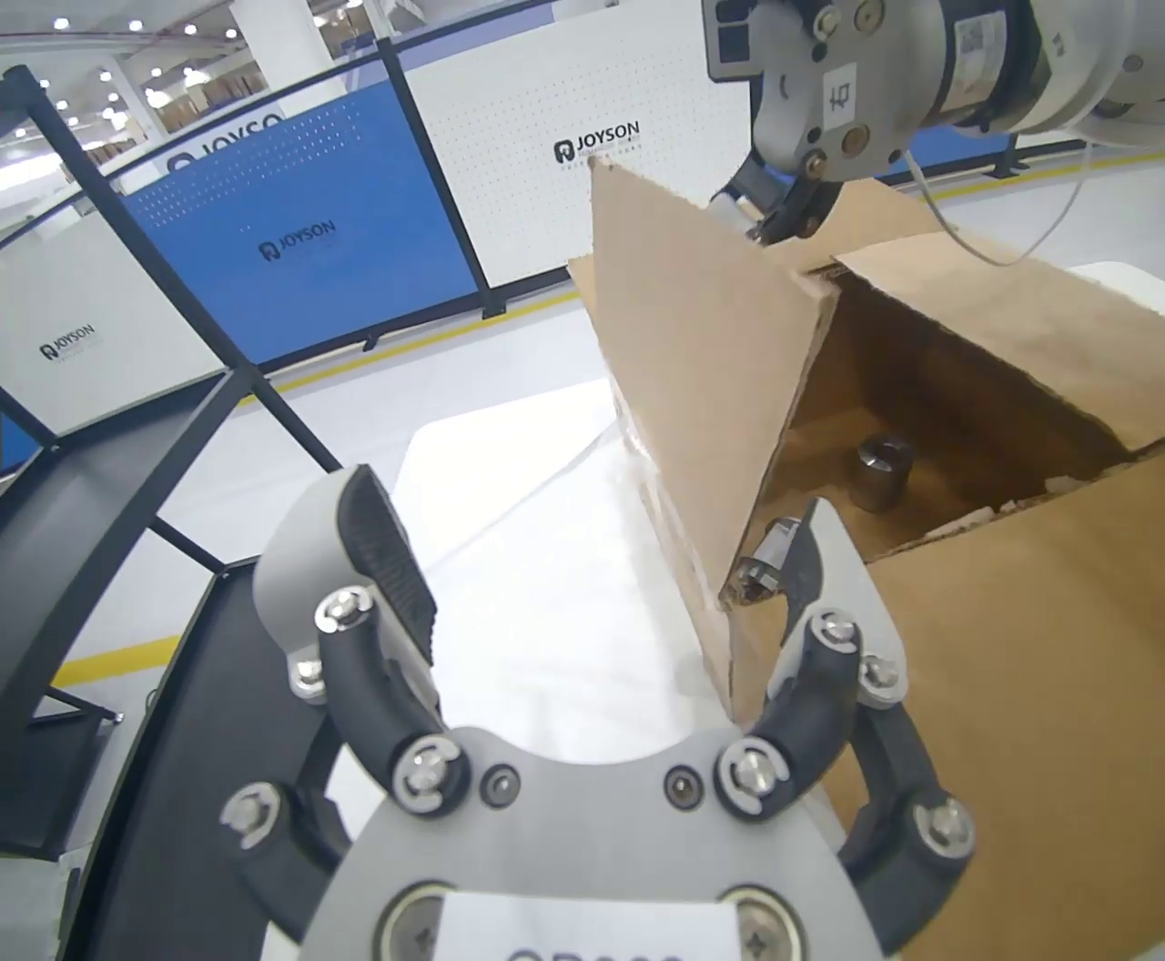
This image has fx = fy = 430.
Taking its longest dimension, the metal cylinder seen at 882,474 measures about 6.3 centimetres.
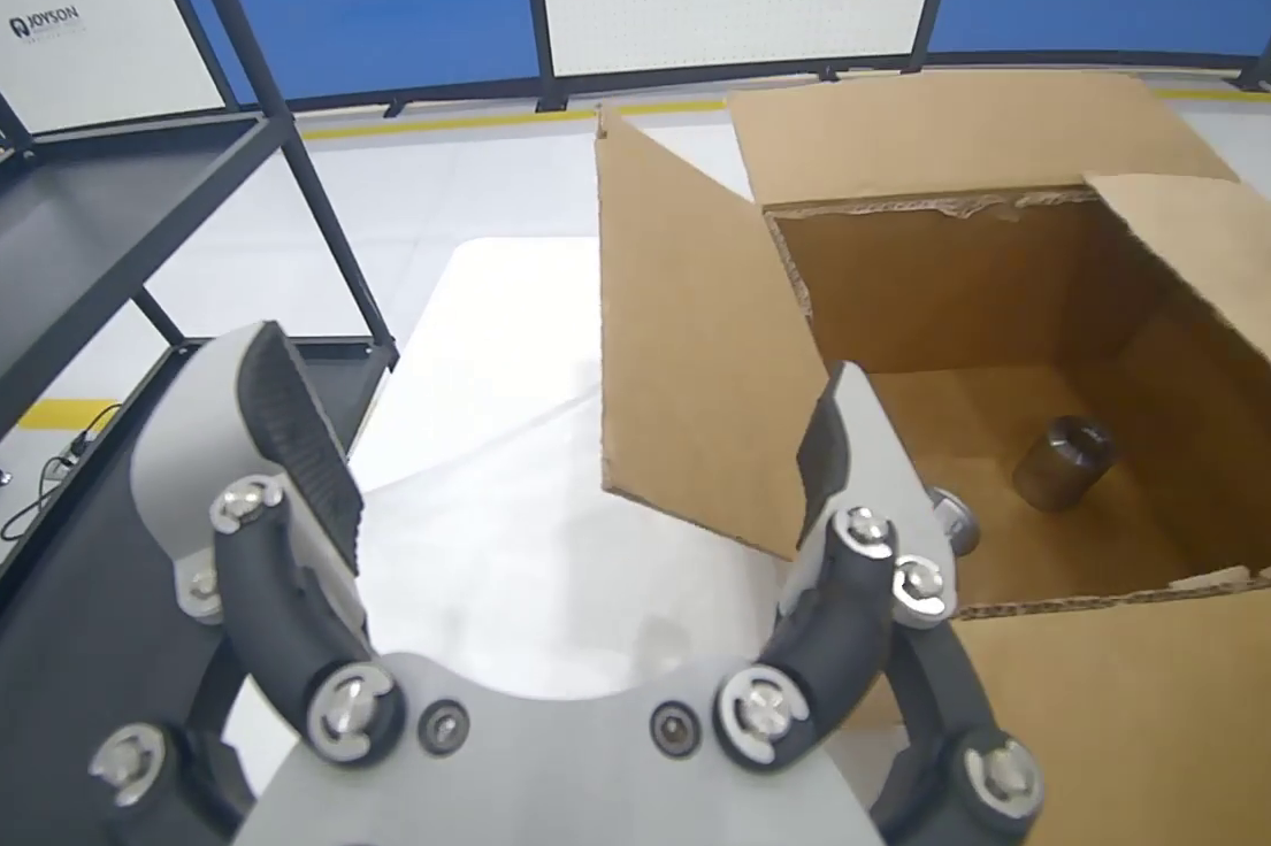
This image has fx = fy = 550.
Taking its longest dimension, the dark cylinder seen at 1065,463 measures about 6.3 centimetres.
